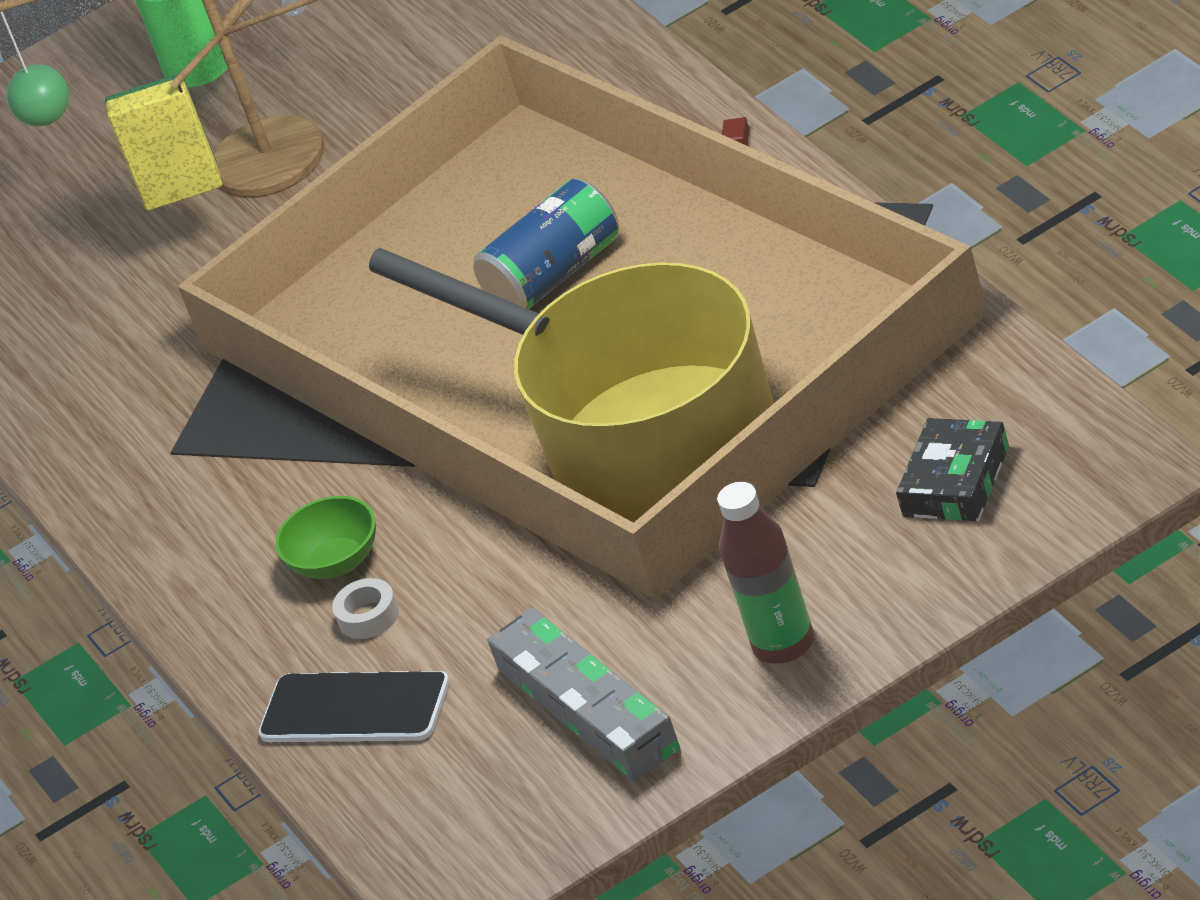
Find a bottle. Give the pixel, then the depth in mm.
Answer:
(762,577), 3560 mm

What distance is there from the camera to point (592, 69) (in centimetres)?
427.1

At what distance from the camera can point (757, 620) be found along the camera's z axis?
3.59m

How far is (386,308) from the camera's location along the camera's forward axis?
4.08m

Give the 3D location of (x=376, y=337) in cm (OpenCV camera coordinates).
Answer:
(-19.7, -9.9, 405.1)

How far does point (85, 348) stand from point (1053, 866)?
1124 millimetres

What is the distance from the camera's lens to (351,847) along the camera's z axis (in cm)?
359.0

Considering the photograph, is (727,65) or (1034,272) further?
(727,65)

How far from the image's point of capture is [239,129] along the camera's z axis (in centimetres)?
431.8

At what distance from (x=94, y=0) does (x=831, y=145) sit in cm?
90.4

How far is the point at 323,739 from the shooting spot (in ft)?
12.09

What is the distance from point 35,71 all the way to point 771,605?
3.279 feet

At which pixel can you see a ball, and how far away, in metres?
(37, 95), 4.175 metres

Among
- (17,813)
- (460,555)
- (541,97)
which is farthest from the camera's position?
(17,813)

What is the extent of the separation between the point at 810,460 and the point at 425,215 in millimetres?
553

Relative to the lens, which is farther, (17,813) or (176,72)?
(17,813)

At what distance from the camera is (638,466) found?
12.239 feet

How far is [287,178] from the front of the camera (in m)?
4.25

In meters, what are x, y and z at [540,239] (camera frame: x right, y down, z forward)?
(-0.052, -0.183, 3.996)
